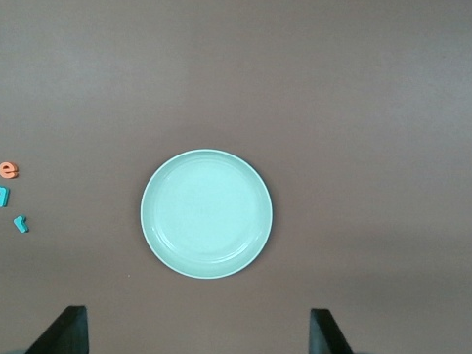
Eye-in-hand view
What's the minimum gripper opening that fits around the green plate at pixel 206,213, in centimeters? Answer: 20.0 cm or so.
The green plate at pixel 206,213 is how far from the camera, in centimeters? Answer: 59.1 cm from the camera.
